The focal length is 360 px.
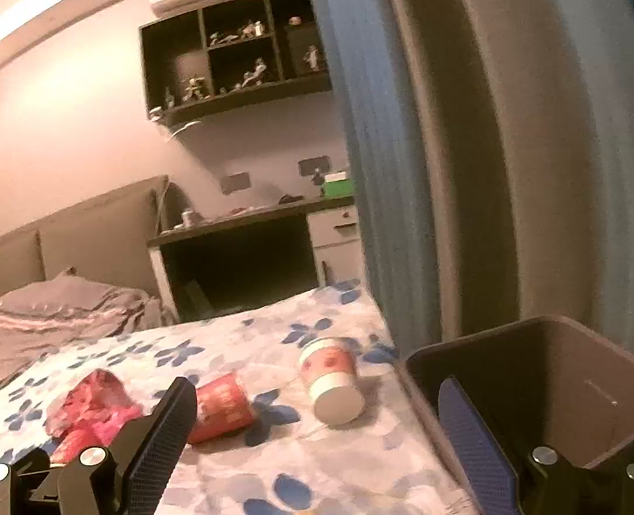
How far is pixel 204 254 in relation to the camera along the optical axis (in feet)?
5.874

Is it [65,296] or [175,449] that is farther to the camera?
[65,296]

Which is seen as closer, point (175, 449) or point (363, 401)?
point (175, 449)

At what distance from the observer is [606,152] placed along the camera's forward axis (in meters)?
0.276

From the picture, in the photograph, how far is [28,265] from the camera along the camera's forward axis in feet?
5.767

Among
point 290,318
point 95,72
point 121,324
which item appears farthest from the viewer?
point 95,72

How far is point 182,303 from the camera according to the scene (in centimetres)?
162.6

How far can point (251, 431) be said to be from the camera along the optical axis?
352 mm

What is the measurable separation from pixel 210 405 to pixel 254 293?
1503 mm

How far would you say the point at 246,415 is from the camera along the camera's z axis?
0.334 meters

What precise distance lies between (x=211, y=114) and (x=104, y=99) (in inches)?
29.88

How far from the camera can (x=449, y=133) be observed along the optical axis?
450mm

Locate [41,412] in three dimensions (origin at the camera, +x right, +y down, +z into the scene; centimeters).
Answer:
(-45.4, 24.1, 42.6)

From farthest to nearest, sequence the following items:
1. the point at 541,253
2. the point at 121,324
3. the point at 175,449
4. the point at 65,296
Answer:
the point at 65,296 → the point at 121,324 → the point at 541,253 → the point at 175,449

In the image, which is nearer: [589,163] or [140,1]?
[589,163]

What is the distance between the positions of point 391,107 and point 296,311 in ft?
1.458

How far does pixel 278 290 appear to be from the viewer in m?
1.786

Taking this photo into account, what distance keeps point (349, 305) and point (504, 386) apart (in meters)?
0.324

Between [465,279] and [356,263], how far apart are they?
1.040 metres

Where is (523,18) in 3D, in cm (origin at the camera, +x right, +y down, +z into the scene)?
(23.8, -28.6, 30.3)

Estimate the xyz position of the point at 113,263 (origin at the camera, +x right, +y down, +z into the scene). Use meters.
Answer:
(-1.094, 0.012, 1.735)

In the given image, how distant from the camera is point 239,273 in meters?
1.817

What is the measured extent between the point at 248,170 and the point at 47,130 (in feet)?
4.841
